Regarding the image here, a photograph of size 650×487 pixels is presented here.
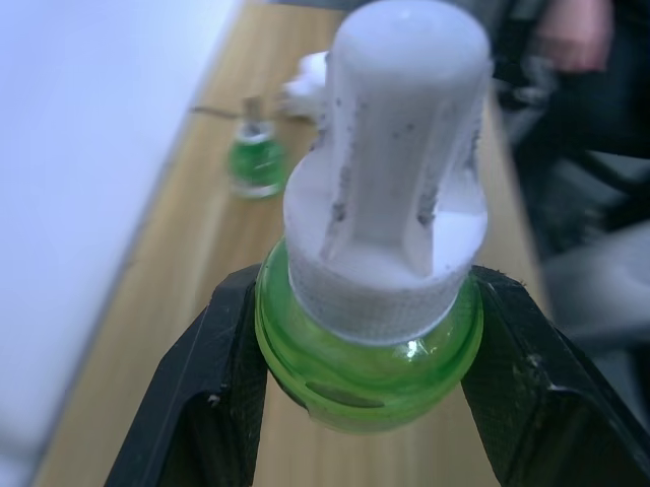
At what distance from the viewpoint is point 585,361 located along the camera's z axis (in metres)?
0.06

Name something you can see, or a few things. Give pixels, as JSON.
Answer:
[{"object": "white mosquito repellent heater", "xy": [307, 76]}]

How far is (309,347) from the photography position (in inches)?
2.56

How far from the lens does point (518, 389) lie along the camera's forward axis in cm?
6.3

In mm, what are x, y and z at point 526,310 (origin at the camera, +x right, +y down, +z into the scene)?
(35, 12, 70)

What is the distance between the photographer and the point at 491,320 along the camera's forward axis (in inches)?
2.80

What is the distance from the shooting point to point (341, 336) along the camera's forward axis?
2.45 inches

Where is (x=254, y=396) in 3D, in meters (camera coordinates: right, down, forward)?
(-0.012, 0.027, 0.069)

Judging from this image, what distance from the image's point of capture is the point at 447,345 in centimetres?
6.8

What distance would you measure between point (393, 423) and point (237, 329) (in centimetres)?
3.1

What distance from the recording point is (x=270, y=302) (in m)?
0.07

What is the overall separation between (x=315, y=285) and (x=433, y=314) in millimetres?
19

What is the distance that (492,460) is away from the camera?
0.233 ft

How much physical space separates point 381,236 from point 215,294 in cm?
3.6

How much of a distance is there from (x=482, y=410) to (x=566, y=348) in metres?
0.02
